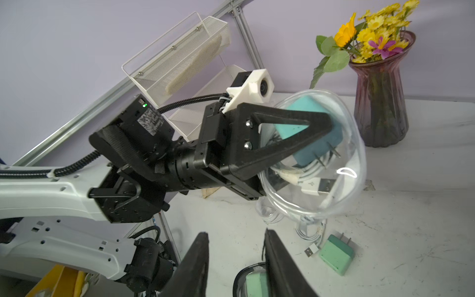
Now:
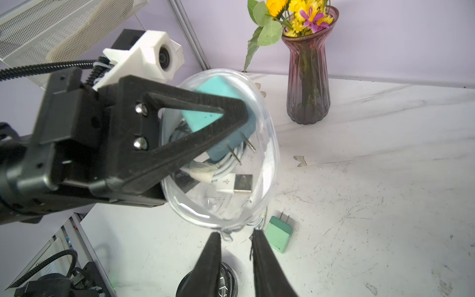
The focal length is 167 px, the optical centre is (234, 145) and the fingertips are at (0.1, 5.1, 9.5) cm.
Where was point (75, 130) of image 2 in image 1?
[216, 135]
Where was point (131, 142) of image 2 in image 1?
[243, 144]
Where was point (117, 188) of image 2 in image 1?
[234, 171]
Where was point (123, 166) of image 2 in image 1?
[238, 158]
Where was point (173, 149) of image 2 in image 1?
[268, 150]
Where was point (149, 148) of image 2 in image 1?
[253, 148]
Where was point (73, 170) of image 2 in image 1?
[213, 159]
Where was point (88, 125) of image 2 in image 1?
[221, 133]
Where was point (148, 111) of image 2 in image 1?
[253, 125]
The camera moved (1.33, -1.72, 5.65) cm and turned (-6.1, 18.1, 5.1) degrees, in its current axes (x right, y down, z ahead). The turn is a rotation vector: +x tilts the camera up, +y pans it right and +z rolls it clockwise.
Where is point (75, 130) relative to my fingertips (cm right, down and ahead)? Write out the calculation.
Match in image 1: (216, 135)
Lens distortion: small
With the camera's turn undone = (216, 135) rotated by (6.1, -18.1, -5.1) degrees = (156, 119)
Shift in x = 156 - 75 = 81 px
Pixels from centre = 156 - 234 = -78 px
Depth = (focal length * move right - pixels from centre * move ahead) / shift = (167 * 1.33 - (-78) * 5.65) / 81 = (222.11 - (-440.7)) / 81 = 662.81 / 81 = 8.2 cm
Right of the camera = (x - centre x) * depth / focal length = (75 - 234) * 8.2 / 167 = -7.8 cm
Down from the camera = (y - centre y) * depth / focal length = (130 - 145) * 8.2 / 167 = -0.7 cm
Offset = (right, down, depth) - fingertips = (-7.8, -0.7, 8.2) - (0.1, 5.1, 9.5) = (-7.9, -5.8, -1.3) cm
Between the fingers? no
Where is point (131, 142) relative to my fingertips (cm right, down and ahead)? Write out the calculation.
Match in image 1: (243, 144)
Lens distortion: small
With the camera's turn undone = (243, 144) rotated by (6.1, -18.1, -5.1) degrees = (188, 127)
Shift in x = 188 - 131 = 57 px
Pixels from centre = 188 - 234 = -46 px
Depth = (focal length * move right - pixels from centre * move ahead) / shift = (167 * 1.33 - (-46) * 5.65) / 57 = (222.11 - (-259.9)) / 57 = 482.01 / 57 = 8.5 cm
Right of the camera = (x - centre x) * depth / focal length = (131 - 234) * 8.5 / 167 = -5.2 cm
Down from the camera = (y - centre y) * depth / focal length = (142 - 145) * 8.5 / 167 = -0.2 cm
Offset = (right, down, depth) - fingertips = (-5.2, -0.2, 8.5) - (0.1, 5.1, 9.5) = (-5.3, -5.3, -1.0) cm
Between the fingers? no
